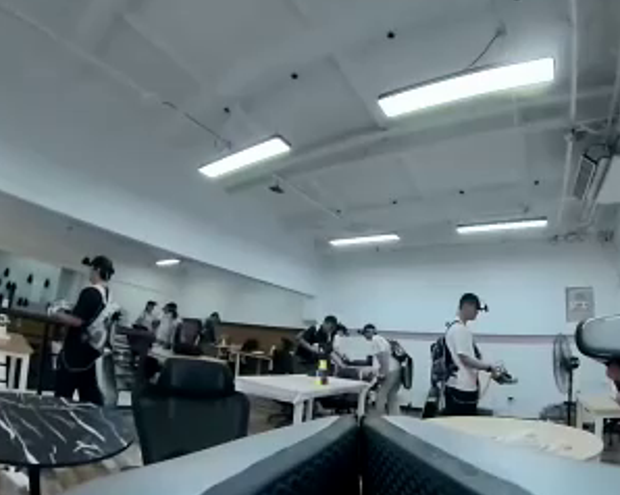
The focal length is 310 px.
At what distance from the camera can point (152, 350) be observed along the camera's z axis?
4.95 metres

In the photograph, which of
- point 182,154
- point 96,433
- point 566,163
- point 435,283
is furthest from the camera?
point 435,283

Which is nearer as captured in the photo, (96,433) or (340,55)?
(96,433)

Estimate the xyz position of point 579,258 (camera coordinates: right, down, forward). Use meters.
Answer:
(5.171, 0.183, 4.751)

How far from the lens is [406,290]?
663.0cm

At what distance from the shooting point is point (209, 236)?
5411 millimetres

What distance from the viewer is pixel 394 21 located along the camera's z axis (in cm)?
260.9

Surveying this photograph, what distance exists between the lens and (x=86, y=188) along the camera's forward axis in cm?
384.9

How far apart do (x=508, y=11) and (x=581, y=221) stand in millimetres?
4119

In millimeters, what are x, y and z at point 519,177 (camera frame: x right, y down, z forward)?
(3233, -1135, 4202)

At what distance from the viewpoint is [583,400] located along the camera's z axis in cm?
217.8

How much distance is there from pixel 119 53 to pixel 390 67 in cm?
319.0

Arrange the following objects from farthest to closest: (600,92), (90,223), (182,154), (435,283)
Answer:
1. (435,283)
2. (182,154)
3. (90,223)
4. (600,92)

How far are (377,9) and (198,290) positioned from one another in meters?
6.56

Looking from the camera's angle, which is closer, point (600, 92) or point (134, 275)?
point (600, 92)

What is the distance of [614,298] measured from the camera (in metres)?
4.17

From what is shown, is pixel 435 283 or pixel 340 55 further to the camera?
pixel 435 283

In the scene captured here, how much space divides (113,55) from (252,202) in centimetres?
358.4

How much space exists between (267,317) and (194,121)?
515.5 cm

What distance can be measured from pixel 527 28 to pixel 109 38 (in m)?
4.46

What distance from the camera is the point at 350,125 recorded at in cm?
409.2

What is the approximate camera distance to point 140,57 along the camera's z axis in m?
3.32

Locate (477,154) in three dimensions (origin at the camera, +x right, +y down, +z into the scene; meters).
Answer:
(2.353, -1.356, 3.994)
